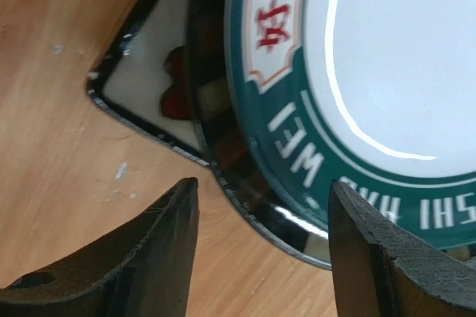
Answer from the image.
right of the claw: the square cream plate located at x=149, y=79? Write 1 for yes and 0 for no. 0
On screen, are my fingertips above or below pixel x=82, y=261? Above.
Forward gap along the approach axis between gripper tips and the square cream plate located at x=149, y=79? 28 mm.
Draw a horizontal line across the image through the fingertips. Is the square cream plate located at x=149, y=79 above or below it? Above.
